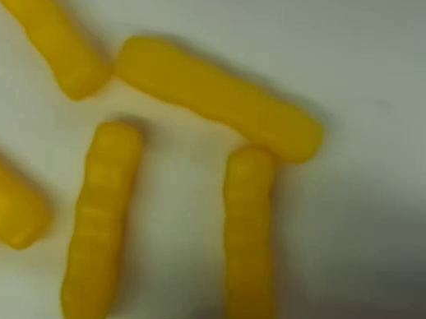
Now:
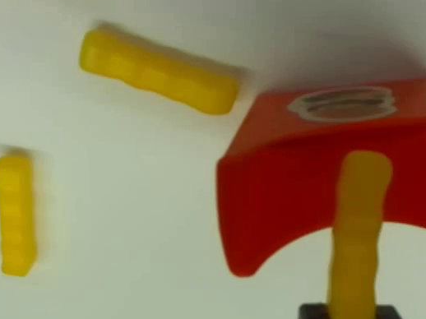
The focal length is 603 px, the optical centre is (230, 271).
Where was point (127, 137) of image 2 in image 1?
out of view
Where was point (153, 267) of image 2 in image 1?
out of view
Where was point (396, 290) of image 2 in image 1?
out of view
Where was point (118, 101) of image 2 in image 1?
out of view
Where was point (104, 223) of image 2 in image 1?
out of view
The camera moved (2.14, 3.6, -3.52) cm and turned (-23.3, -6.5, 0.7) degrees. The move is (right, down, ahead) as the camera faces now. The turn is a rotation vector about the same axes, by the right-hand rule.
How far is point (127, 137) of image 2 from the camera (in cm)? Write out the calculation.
In image 1: out of view, so can't triangulate
Estimated depth ≈ 22.7 cm
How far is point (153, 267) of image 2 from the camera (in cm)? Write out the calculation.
In image 1: out of view, so can't triangulate
Estimated depth ≈ 26.1 cm
